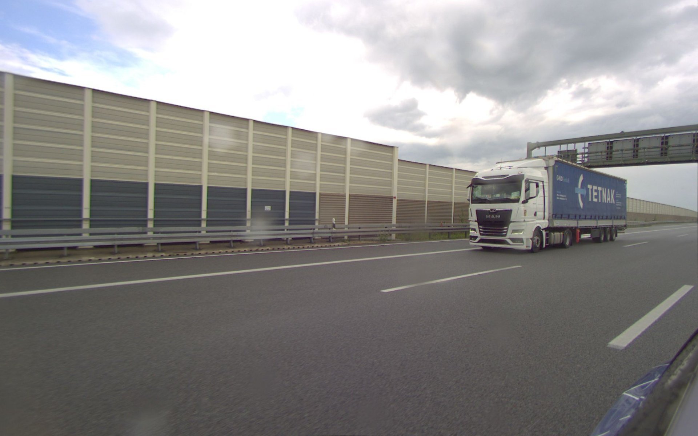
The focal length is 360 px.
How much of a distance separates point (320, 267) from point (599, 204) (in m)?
18.2

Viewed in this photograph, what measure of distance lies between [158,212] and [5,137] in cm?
488

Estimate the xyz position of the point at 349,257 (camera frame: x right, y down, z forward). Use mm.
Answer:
(181, 1383, 11811)

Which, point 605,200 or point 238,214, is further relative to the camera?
point 605,200

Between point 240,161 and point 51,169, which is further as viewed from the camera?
point 240,161

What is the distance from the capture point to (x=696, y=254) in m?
13.8

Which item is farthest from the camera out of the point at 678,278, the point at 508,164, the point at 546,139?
the point at 546,139

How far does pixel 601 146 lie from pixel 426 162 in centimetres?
1729

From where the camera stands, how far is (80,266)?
9442mm

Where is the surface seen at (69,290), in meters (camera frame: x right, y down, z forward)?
(-5.18, 1.38, 6.80)

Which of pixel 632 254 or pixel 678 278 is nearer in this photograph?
pixel 678 278

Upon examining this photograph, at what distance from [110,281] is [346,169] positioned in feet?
45.8

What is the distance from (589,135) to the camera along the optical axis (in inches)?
1338

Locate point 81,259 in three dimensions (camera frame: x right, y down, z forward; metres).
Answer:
(-7.74, 1.31, 10.64)

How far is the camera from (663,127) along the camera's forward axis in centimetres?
2993

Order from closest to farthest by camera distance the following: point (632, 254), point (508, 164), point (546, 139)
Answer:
point (632, 254)
point (508, 164)
point (546, 139)

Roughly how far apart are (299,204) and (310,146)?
290 centimetres

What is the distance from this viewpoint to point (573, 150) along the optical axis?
34.2 metres

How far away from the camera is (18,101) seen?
1133 cm

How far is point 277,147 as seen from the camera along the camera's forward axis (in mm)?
17218

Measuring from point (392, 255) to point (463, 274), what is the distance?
3.87 m

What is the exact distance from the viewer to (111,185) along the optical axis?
42.7 ft

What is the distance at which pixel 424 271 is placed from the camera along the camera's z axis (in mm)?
9373
